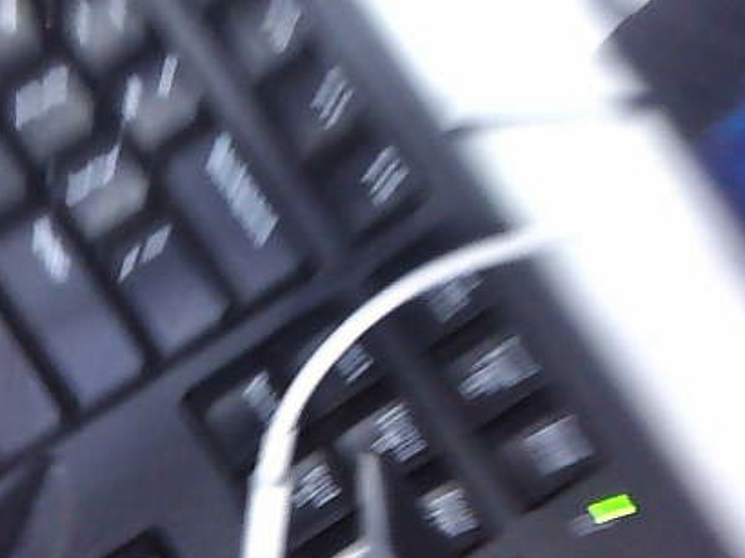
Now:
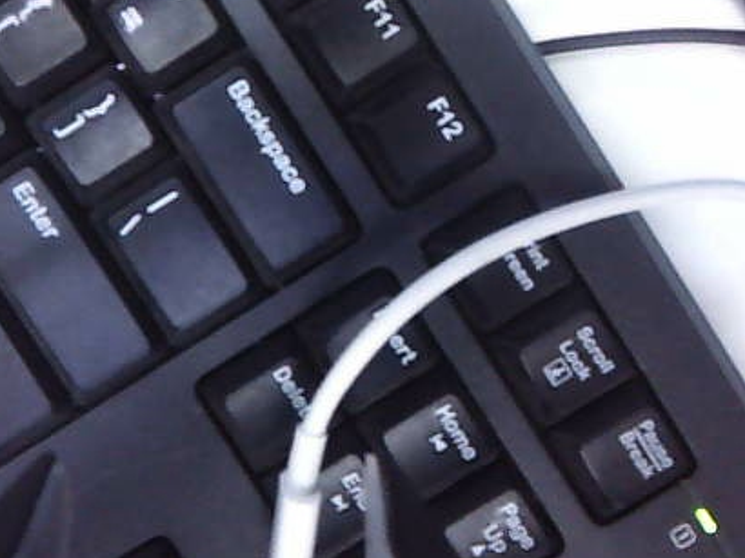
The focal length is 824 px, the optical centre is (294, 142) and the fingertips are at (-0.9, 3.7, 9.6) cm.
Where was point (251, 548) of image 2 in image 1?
[230, 537]
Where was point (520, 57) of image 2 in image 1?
[441, 129]
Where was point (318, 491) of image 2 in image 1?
[288, 484]
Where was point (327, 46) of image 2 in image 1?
[287, 122]
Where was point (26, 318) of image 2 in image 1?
[40, 344]
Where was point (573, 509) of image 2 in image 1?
[502, 498]
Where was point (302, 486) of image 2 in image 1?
[271, 479]
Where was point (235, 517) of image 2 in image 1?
[215, 510]
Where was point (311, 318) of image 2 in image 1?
[278, 339]
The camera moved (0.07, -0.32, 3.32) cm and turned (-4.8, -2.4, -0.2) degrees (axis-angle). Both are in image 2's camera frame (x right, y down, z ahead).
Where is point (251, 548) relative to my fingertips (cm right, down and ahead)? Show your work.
In image 1: (230, 537)
Lens distortion: small
Without the rotation = (230, 537) rotated by (4.8, 2.4, 0.2) degrees = (265, 454)
Disparity in y = 454 - 548 = -94 px
Pixels from centre = 454 - 142 = 312 px
Depth = (focal length * move down - pixels from centre * move ahead) / disparity = (824 * (-0.32) - 312 * 3.32) / (-94) = (-263.68 - 1035.84) / (-94) = -1299.52 / (-94) = 13.8 cm
Right of the camera = (x - centre x) * depth / focal length = (251 - 294) * 13.8 / 824 = -0.7 cm
Down from the camera = (y - centre y) * depth / focal length = (548 - 142) * 13.8 / 824 = 6.8 cm
From the fingertips = (right, down, depth) - fingertips = (-0.7, 6.8, 13.8) - (-0.9, 3.7, 9.6) = (0.2, 3.1, 4.2) cm
Between the fingers? no
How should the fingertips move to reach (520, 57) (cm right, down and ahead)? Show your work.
In image 1: (441, 129)
Lens distortion: small
Without the rotation = (441, 129) rotated by (4.8, 2.4, 0.2) degrees = (478, 60)
Disparity in x = 478 - 520 = -42 px
Pixels from centre = 478 - 294 = 184 px
Depth = (focal length * move right - pixels from centre * move ahead) / disparity = (824 * 0.07 - 184 * 3.32) / (-42) = (57.68 - 610.88) / (-42) = -553.2 / (-42) = 13.2 cm
Right of the camera = (x - centre x) * depth / focal length = (520 - 294) * 13.2 / 824 = 3.6 cm
Down from the camera = (y - centre y) * depth / focal length = (57 - 142) * 13.2 / 824 = -1.4 cm
From the fingertips = (right, down, depth) - fingertips = (3.6, -1.4, 13.2) - (-0.9, 3.7, 9.6) = (4.5, -5.1, 3.6) cm
Between the fingers? no
